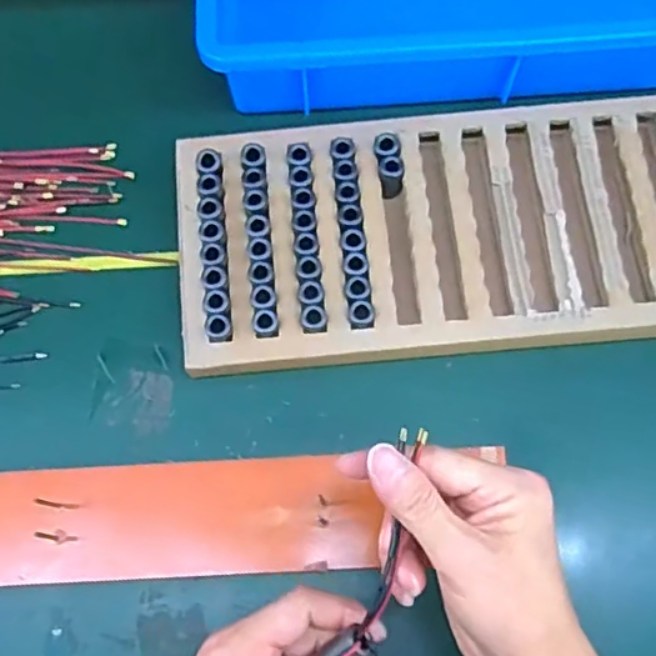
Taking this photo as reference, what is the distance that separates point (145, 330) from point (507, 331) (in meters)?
0.247

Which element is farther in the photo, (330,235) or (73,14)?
(73,14)

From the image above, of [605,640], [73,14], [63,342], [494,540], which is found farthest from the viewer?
[73,14]

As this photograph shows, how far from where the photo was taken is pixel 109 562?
43.2cm

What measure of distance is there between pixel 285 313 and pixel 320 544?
15.1 centimetres

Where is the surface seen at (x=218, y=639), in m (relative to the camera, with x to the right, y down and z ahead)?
(-0.055, 0.158, 0.342)

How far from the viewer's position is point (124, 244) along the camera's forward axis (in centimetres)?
51.9

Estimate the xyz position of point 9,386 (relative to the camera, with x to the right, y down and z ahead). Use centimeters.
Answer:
(-21.6, 4.2, 47.7)

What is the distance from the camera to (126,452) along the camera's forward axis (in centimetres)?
46.3

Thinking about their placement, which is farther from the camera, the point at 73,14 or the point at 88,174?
the point at 73,14

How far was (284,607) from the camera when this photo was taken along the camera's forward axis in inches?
13.57

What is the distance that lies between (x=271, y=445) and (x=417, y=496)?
0.165 meters

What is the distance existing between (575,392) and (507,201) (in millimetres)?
140

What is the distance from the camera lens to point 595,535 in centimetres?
44.2

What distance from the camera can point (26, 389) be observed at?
18.83 inches

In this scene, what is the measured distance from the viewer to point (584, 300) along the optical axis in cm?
47.0

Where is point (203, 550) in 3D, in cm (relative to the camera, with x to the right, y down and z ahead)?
(-7.9, 14.2, 43.4)

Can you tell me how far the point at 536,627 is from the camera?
0.993 feet

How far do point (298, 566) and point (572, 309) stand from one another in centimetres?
24.5

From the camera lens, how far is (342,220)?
0.486 meters

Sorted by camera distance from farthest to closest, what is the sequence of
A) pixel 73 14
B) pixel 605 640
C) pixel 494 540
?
pixel 73 14
pixel 605 640
pixel 494 540

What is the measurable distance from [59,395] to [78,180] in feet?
0.543

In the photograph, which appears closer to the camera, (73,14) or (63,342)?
(63,342)
